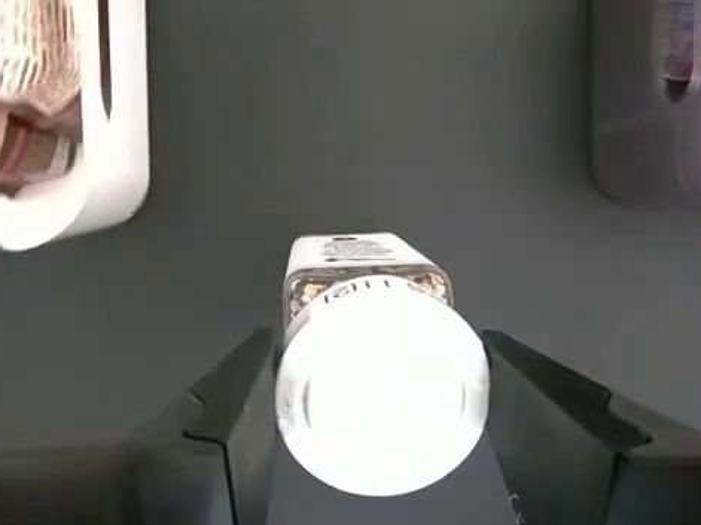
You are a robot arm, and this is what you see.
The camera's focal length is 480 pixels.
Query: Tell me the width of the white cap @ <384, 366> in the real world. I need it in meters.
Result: 0.043 m
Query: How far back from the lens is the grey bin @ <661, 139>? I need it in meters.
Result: 0.178 m
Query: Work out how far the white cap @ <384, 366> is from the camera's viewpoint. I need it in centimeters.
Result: 9.7 cm
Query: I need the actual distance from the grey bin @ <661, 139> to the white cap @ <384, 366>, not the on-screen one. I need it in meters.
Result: 0.154 m
